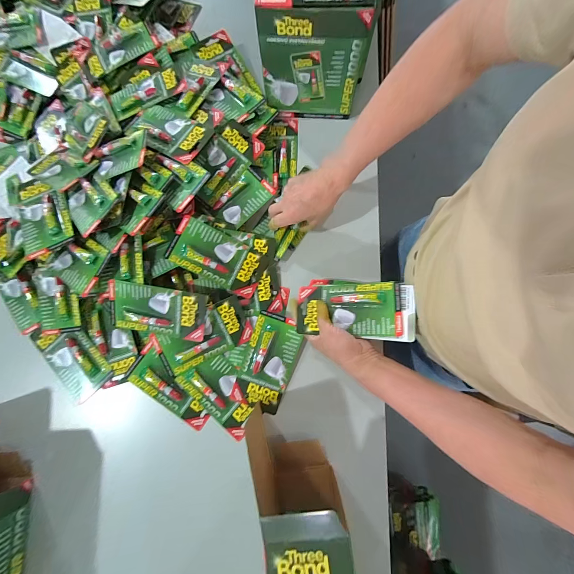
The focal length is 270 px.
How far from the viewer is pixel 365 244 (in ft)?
1.713

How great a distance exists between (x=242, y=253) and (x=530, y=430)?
0.455m

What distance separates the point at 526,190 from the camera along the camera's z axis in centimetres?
21.2

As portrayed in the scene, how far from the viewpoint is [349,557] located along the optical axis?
0.286 metres

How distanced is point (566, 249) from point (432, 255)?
172mm

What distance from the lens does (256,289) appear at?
0.508 metres

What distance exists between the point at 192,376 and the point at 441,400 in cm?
38.9

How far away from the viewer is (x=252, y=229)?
21.58 inches

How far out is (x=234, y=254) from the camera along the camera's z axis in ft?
1.629

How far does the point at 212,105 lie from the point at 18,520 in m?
0.773

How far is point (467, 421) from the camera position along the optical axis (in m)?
0.317

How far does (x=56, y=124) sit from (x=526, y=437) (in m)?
0.935

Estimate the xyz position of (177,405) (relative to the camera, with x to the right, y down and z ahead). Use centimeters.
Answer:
(-18.8, 20.3, 47.2)

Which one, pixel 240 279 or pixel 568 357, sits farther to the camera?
pixel 240 279

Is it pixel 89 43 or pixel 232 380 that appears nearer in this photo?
pixel 232 380

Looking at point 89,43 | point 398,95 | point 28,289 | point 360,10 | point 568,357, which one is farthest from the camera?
point 89,43

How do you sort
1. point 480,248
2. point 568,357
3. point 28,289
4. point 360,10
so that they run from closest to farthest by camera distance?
point 568,357 < point 480,248 < point 360,10 < point 28,289

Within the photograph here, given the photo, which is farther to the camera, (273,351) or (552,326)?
(273,351)

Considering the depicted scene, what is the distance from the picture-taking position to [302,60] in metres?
0.461

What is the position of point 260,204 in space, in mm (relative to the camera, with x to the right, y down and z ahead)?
(-50, -154, 511)

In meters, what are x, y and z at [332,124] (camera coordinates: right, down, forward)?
(0.095, -0.341, 0.576)

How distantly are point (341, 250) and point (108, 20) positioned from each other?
0.687 metres

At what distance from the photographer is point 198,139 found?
49.2 cm
